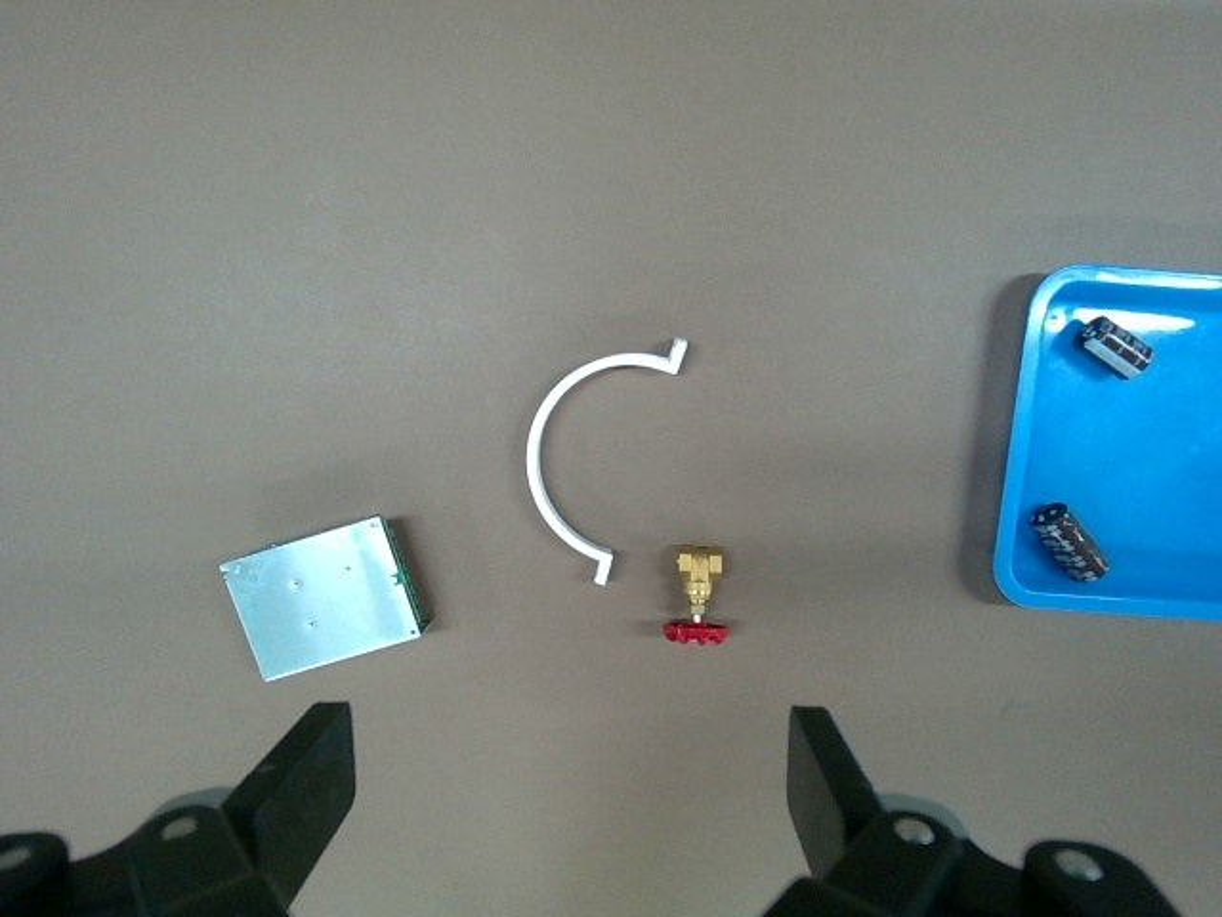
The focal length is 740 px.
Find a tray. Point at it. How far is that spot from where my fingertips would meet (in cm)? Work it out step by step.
Where the fingertips would meet: pixel (570, 746), depth ≈ 16.4 cm
Tray: pixel (1148, 459), depth ≈ 58.9 cm
Forward = object depth - fingertip depth = 58.9 - 16.4 = 42.5 cm
Right of the fingertips ≈ 43.7 cm
Down from the fingertips ≈ -6.8 cm
Distance = √(forward² + right² + down²) = √(42.5² + 43.7² + (-6.8)²) = 61.3 cm
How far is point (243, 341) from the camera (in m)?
0.574
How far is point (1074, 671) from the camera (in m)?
0.614
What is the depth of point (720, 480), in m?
0.591
